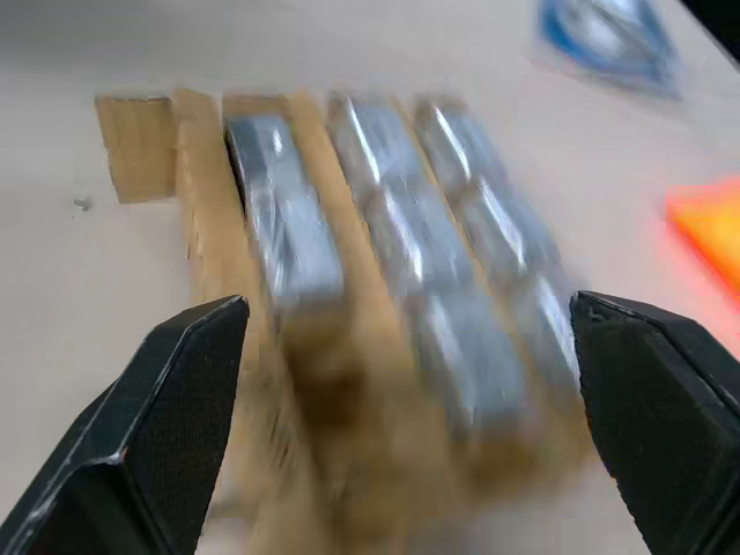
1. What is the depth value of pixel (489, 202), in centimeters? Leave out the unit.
19.1
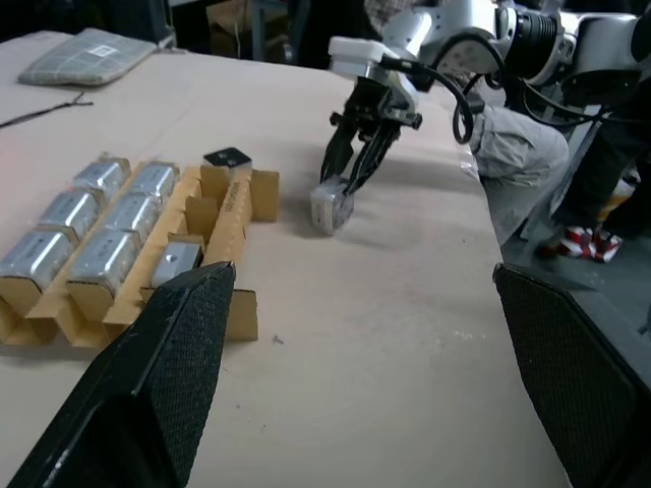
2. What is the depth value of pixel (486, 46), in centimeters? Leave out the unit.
35.4
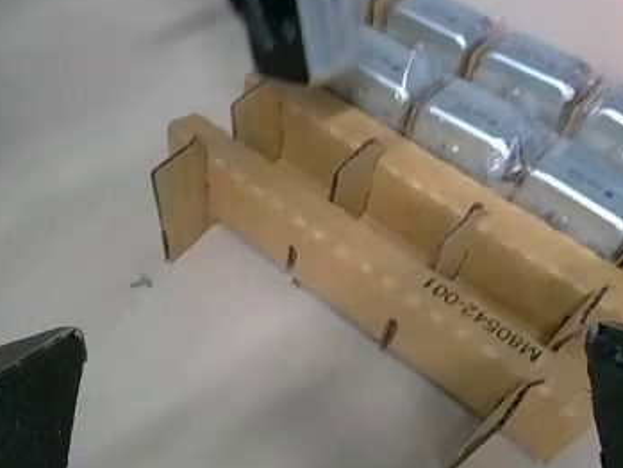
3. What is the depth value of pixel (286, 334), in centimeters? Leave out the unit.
26.2
